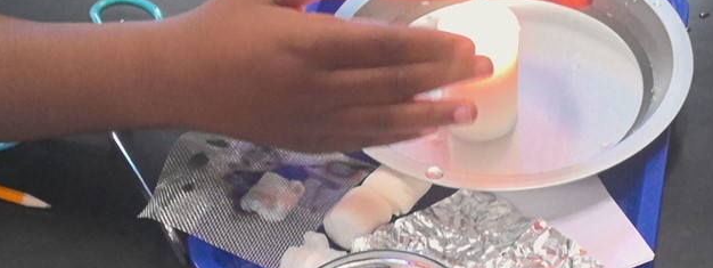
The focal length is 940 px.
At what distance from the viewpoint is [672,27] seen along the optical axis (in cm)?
69

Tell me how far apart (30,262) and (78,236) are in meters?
0.03

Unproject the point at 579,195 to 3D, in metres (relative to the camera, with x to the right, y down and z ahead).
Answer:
(0.15, 0.04, 0.61)

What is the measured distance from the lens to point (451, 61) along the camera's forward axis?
0.59m

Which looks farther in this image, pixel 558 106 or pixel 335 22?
pixel 558 106

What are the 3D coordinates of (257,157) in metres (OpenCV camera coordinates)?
(-0.07, 0.02, 0.66)

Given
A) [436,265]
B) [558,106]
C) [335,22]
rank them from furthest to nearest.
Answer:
[558,106] → [335,22] → [436,265]

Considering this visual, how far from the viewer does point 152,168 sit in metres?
0.68

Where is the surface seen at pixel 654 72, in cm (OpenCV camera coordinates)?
(23, -5, 69)

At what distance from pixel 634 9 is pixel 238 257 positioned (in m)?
0.36

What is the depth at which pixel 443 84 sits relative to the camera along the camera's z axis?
0.61 metres

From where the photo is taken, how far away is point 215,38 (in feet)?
1.99

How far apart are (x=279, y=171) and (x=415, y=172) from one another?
93 millimetres

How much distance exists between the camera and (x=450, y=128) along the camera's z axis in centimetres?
67

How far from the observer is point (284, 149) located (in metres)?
0.65

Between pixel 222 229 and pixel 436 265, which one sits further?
pixel 222 229

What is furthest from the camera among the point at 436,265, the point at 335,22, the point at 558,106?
the point at 558,106

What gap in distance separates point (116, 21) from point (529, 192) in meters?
0.37

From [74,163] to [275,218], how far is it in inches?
6.4

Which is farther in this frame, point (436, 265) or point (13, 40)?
point (13, 40)

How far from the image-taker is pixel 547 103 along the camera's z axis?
2.29ft

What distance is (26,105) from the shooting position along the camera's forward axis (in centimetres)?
66

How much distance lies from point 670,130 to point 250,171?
0.97 feet
